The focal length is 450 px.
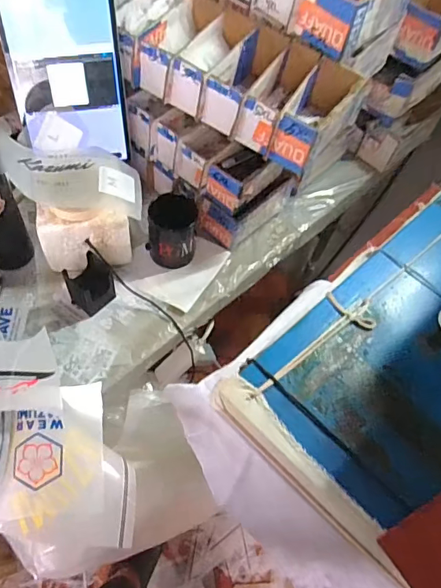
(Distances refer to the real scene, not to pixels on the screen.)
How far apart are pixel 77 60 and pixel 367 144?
55.4cm

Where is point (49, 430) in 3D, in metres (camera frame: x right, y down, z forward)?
(-0.215, 0.171, 0.534)

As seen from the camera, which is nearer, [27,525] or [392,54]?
[27,525]

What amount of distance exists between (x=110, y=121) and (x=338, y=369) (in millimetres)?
523

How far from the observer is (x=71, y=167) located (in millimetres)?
733

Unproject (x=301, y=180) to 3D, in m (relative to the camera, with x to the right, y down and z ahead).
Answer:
(0.148, -0.203, 0.918)

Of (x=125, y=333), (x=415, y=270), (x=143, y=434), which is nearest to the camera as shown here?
(x=415, y=270)

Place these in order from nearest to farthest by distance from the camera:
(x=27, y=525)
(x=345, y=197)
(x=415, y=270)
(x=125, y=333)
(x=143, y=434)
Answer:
(x=27, y=525)
(x=415, y=270)
(x=125, y=333)
(x=143, y=434)
(x=345, y=197)

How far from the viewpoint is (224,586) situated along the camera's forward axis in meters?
1.15

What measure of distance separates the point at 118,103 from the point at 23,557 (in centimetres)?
76.5

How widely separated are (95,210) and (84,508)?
426 mm

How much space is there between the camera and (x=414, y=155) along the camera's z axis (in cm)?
105.4

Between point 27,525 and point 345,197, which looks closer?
point 27,525

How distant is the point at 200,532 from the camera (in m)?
1.20

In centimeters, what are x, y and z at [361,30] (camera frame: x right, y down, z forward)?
(19.3, -36.1, 73.4)

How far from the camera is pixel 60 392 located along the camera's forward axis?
55.8cm

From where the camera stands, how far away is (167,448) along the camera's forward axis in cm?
85.5

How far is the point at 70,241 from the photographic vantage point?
0.72 m

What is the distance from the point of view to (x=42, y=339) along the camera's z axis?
1.970ft

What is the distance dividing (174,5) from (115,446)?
72.6 centimetres

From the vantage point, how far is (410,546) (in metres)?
0.42

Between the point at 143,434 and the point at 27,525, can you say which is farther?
the point at 143,434

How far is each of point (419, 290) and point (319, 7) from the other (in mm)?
425
